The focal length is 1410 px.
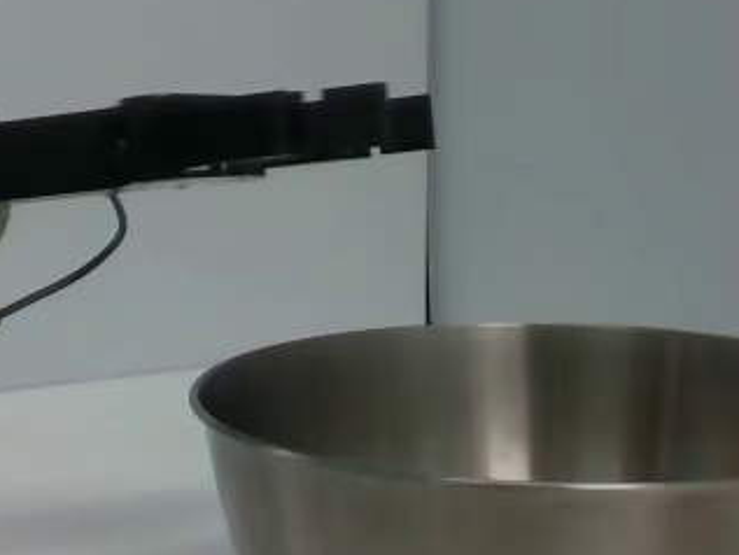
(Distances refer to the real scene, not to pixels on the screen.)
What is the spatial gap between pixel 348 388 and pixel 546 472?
0.261 feet

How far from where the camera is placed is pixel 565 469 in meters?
0.53

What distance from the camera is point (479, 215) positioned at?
98.9 centimetres

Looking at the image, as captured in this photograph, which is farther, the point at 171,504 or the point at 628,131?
the point at 628,131

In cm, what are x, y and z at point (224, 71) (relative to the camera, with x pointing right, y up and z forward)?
(-9.5, 13.6, 92.2)

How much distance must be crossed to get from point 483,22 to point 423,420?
0.49 meters

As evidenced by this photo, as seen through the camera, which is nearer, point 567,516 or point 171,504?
point 567,516

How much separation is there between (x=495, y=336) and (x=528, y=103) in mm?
417

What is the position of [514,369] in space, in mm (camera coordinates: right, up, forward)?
(55, -35, 543)

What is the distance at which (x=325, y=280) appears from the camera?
990 millimetres

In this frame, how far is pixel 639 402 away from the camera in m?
0.52

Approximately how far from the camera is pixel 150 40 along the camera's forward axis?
89.0 cm

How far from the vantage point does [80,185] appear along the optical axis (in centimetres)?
44.7

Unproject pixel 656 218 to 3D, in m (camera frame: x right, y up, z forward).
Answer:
(0.171, 0.036, 0.851)

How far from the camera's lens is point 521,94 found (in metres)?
0.94

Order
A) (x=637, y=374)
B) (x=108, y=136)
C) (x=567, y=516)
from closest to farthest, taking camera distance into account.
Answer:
(x=567, y=516) < (x=108, y=136) < (x=637, y=374)

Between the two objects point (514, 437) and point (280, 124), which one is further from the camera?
point (514, 437)

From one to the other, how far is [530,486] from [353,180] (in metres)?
0.66

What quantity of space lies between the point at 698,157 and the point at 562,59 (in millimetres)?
128

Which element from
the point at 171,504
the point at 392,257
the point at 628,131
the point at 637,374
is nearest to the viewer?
the point at 637,374

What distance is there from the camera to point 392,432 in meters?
0.53

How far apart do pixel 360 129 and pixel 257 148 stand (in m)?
0.03

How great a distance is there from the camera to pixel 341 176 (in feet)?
3.23
